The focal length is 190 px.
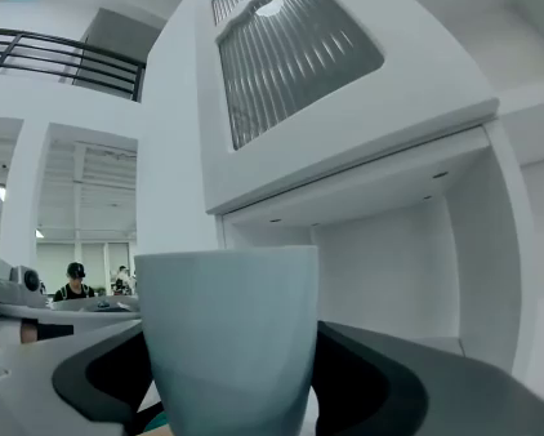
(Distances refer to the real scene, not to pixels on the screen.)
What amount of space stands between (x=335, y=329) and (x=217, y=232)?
209 mm

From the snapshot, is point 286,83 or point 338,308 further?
point 338,308

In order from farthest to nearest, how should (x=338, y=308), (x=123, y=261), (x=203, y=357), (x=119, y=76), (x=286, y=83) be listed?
1. (x=123, y=261)
2. (x=119, y=76)
3. (x=338, y=308)
4. (x=286, y=83)
5. (x=203, y=357)

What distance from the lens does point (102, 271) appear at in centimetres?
431.3

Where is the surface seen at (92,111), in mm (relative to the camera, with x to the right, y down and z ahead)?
(-1476, -957, 1126)

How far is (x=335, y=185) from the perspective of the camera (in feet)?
0.522

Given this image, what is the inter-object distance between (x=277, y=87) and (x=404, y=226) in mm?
289

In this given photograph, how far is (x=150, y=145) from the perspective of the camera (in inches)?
47.02

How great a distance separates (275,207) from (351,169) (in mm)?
79

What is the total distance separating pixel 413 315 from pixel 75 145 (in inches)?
96.88

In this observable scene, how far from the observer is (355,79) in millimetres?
141

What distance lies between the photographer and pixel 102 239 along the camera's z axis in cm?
398.8

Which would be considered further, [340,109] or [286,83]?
[286,83]

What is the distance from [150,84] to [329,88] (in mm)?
2082

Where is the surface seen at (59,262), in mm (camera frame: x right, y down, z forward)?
(-5561, 1115, 3251)

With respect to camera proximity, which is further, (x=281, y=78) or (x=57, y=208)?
(x=57, y=208)

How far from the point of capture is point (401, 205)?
0.294 meters

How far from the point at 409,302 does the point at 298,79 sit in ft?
1.205

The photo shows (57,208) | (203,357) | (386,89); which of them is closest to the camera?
(203,357)

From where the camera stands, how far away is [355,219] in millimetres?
359

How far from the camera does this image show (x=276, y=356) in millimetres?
52

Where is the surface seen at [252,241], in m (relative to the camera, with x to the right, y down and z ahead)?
(-0.026, 0.031, 0.254)

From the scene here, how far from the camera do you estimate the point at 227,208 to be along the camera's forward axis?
8.90 inches
